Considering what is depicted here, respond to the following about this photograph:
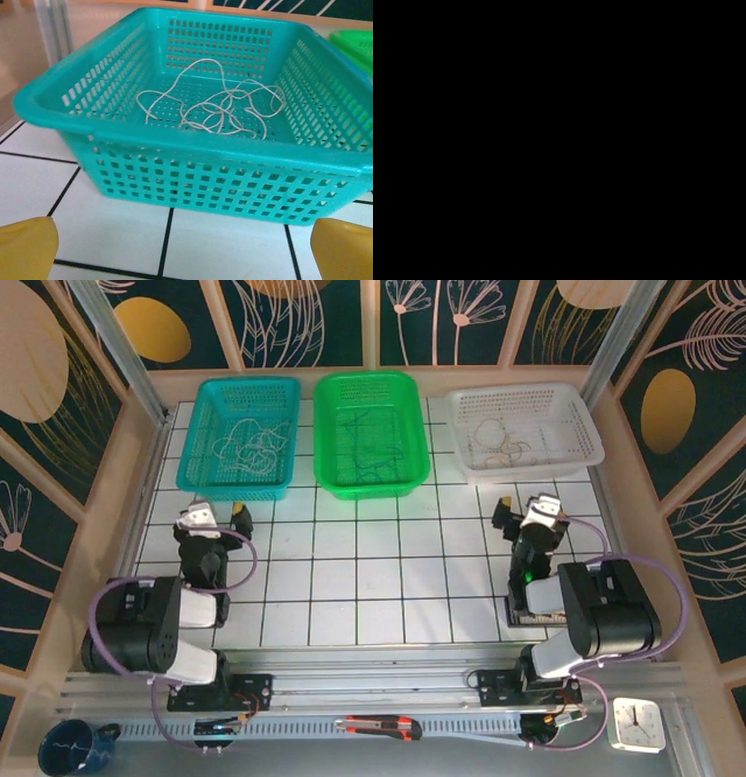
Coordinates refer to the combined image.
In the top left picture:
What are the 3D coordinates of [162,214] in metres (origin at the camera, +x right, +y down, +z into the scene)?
(-0.021, 0.064, 0.221)

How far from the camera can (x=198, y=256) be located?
0.637 ft

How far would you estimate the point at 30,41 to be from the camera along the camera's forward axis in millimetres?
416

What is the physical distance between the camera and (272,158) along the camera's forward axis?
0.13 metres

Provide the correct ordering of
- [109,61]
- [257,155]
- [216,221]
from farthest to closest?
[109,61]
[216,221]
[257,155]

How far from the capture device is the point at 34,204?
21.7cm

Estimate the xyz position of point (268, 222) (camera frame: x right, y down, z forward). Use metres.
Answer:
(0.070, 0.071, 0.224)

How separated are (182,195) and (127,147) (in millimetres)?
65

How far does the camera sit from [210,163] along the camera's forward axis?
6.31 inches

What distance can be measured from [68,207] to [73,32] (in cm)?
38.9

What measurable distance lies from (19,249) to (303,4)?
492 mm

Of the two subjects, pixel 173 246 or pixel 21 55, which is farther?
pixel 21 55

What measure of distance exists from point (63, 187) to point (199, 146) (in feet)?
0.53

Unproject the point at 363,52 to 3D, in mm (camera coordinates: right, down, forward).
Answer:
(215, -106, 314)

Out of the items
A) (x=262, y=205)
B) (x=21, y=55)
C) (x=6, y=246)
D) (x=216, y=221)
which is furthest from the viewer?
(x=21, y=55)

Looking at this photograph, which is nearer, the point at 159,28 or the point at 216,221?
the point at 216,221

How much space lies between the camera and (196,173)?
0.17 m

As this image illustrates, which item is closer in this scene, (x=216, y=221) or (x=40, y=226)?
(x=40, y=226)

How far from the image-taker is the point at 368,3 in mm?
411

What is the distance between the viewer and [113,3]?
1.462ft

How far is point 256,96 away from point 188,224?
0.26m

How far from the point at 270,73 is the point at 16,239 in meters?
0.42

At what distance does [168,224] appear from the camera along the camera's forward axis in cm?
21.3
